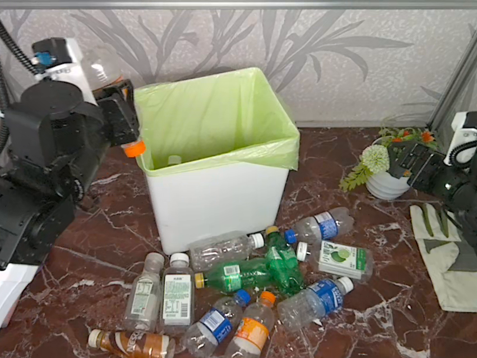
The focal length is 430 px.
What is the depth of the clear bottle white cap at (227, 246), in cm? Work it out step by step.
Actual size ≈ 17.4 cm
Endpoints: (189, 257), (265, 235)
Size in the image = √((265 − 189)² + (257 − 235)²) = 79 px
Depth = focal length × actual size ÷ size in the image = 430 × 17.4 ÷ 79 = 94.7 cm
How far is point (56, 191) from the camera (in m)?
0.42
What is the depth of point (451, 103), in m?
1.19
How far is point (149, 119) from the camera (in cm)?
92.2
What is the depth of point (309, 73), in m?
1.16
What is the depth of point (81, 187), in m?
0.46
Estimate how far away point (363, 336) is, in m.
0.86
